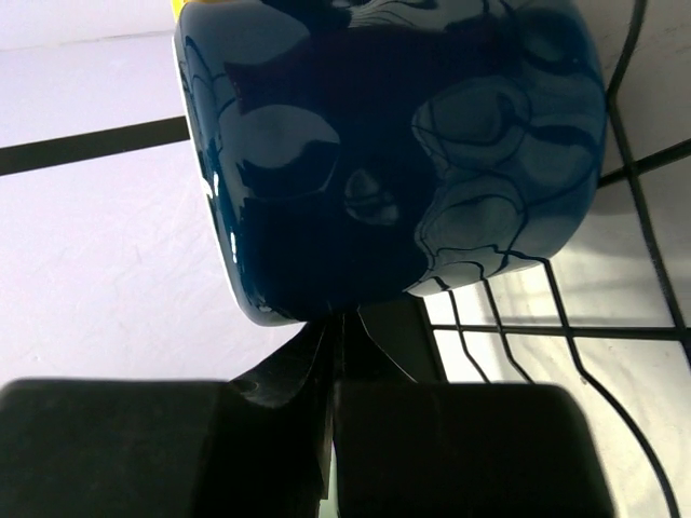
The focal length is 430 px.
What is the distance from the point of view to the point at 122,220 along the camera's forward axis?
610 millimetres

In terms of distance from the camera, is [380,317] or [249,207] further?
[380,317]

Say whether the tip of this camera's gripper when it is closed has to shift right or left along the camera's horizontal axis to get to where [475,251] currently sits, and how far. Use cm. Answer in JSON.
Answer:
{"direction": "right", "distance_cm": 3.4}

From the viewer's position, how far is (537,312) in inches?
6.65

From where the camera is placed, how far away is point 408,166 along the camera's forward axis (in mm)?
83

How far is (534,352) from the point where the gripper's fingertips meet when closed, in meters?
0.089

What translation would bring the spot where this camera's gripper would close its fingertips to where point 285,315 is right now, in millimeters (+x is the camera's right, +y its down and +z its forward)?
(-10, -5, -55)

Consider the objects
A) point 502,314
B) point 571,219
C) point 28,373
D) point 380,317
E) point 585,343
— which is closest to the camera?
point 571,219

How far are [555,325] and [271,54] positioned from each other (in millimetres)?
141

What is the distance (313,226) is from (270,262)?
11 mm

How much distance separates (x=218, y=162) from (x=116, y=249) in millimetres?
619

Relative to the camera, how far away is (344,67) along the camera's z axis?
0.251 feet

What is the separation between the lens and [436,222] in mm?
91

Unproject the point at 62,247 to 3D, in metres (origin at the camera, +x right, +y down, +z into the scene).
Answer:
(-0.410, -0.013, 0.590)

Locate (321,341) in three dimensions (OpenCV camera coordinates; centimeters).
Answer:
(-0.8, 2.0, 10.2)

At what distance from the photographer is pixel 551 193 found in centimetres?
9.6

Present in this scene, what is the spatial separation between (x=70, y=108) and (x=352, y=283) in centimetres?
68.0

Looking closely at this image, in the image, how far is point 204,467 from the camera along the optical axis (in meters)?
0.032

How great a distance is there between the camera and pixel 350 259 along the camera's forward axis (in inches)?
3.51

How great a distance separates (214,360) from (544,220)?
24.28 inches

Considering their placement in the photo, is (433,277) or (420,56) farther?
(433,277)

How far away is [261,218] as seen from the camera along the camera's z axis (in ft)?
0.263

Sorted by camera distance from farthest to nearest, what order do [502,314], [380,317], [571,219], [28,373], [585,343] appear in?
[28,373]
[380,317]
[502,314]
[585,343]
[571,219]

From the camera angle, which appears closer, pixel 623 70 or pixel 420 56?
pixel 420 56

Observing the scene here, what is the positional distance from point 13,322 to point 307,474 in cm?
68.7

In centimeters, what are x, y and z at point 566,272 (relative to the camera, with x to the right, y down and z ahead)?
(7.5, 0.6, 14.9)

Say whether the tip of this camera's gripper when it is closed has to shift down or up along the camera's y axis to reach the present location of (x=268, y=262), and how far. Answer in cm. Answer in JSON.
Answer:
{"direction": "up", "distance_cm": 1.7}
